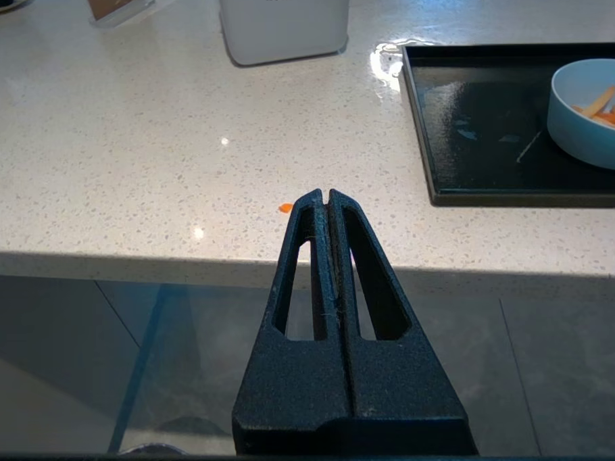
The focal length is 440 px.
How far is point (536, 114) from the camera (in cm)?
43.9
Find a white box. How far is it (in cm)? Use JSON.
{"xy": [282, 13], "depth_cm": 47.8}
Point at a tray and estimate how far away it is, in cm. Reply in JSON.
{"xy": [495, 162], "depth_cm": 39.6}
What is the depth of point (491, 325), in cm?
116.1
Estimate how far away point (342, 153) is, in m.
0.411
